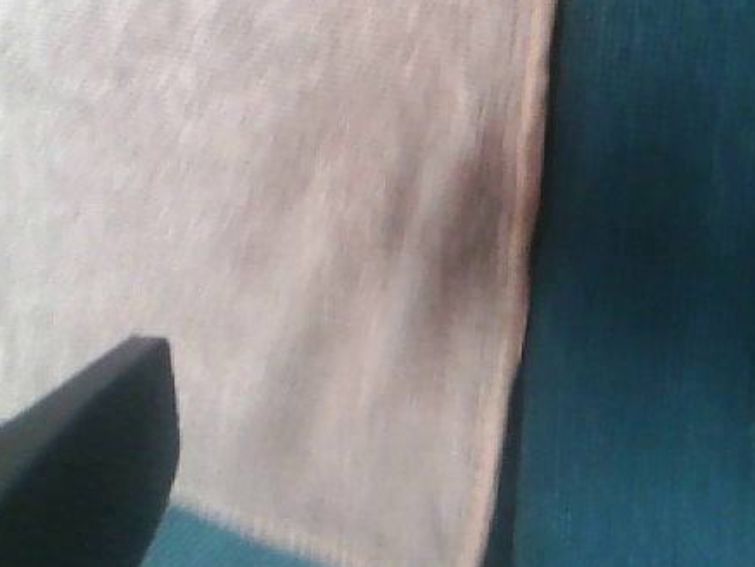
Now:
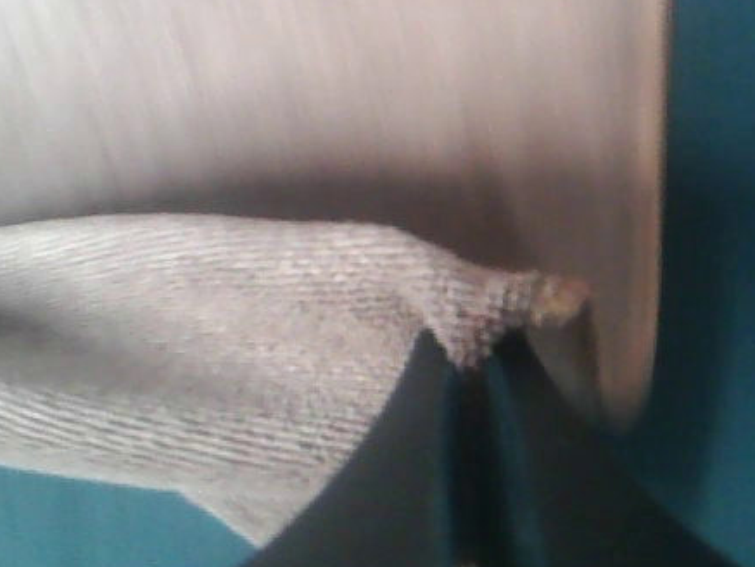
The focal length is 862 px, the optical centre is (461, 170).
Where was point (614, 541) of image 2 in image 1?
on the gripper
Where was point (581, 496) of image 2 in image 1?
on the gripper
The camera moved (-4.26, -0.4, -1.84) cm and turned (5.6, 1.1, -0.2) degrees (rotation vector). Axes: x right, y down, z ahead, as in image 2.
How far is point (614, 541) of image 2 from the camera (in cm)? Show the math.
In image 1: it moves with the camera, so can't triangulate
Depth ≈ 7.0 cm
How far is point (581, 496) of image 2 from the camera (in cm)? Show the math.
In image 1: it moves with the camera, so can't triangulate
Depth ≈ 7.7 cm
